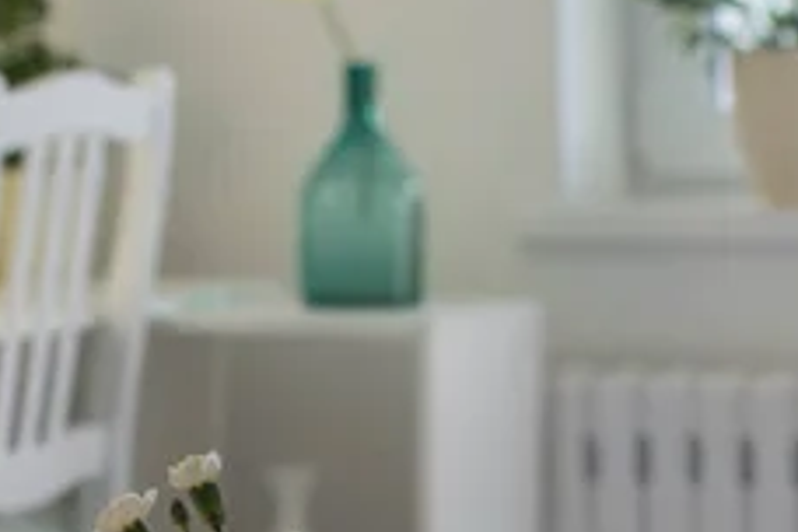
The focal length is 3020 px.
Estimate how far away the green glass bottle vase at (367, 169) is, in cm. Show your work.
Edge pixels: (361, 59), (361, 307)
Physical span ≈ 26.5 cm
Span in the image = 307 − 59 = 248 px
Depth = focal length × physical span ÷ span in the image = 3020 × 26.5 ÷ 248 = 322.7 cm
